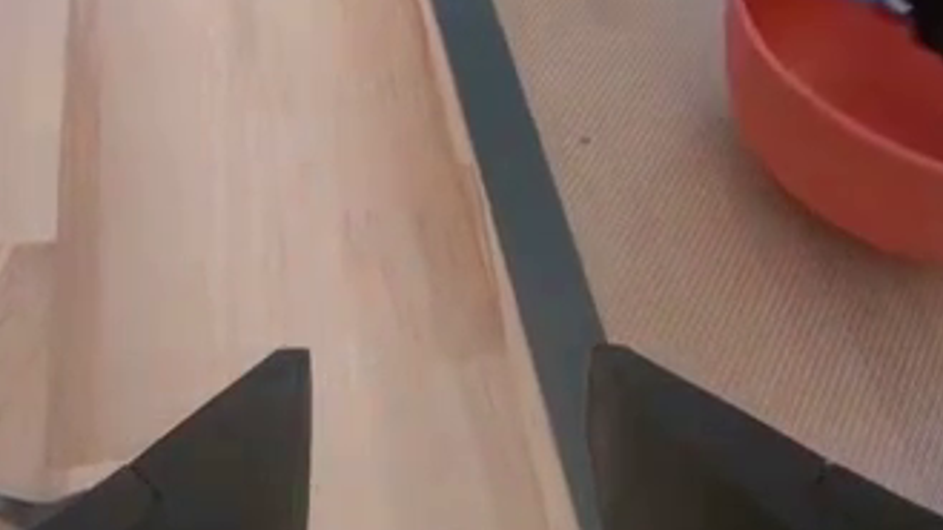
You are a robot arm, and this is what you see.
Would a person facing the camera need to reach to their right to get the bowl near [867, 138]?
no

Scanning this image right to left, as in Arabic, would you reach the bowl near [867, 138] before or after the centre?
before

